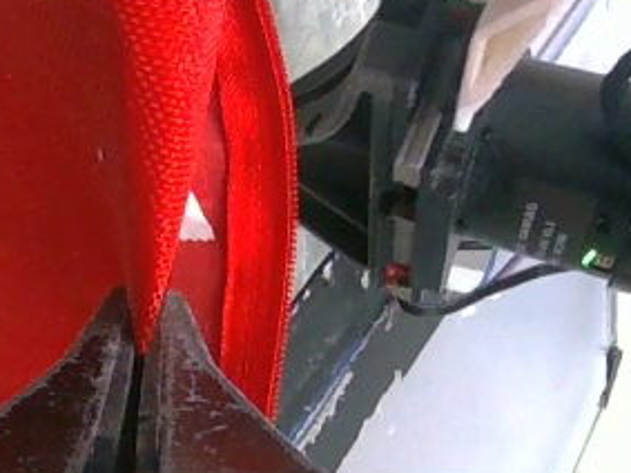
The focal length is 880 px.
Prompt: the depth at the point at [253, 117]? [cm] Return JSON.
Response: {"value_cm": 15.8}

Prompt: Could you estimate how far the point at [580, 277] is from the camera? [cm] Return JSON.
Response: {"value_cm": 86.6}

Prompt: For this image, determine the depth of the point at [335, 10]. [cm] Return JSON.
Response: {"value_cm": 40.6}

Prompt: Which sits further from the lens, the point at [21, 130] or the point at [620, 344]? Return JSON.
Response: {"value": "point at [620, 344]"}

